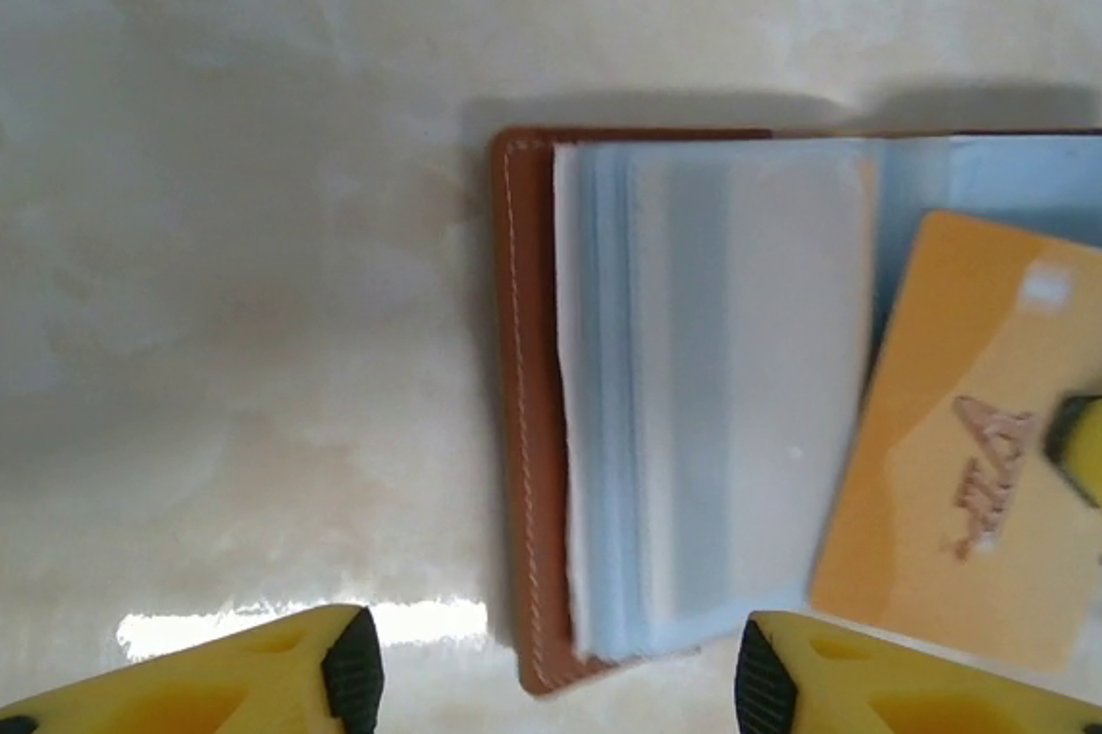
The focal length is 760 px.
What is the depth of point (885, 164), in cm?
15.0
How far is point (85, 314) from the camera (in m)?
0.111
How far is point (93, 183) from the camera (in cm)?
10.9
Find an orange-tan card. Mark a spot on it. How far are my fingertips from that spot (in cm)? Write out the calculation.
Where the fingertips would meet: pixel (558, 645), depth ≈ 9.4 cm
Orange-tan card: pixel (964, 546), depth ≈ 15.4 cm
Ahead = object depth - fingertip depth = 15.4 - 9.4 = 6.0 cm
Right of the fingertips ≈ 8.4 cm
Down from the fingertips ≈ 0.2 cm
Total distance = √(ahead² + right² + down²) = √(6.0² + 8.4² + 0.2²) = 10.3 cm
